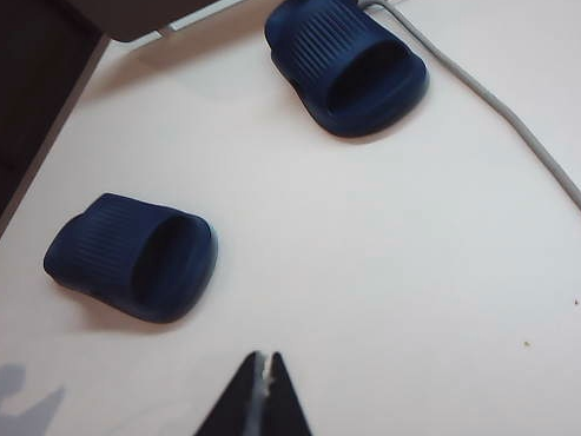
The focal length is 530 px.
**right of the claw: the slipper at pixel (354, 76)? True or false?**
True

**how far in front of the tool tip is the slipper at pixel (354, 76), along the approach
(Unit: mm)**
Around 417 mm to go.

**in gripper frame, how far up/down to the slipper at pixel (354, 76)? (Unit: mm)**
Shift 126 mm down.

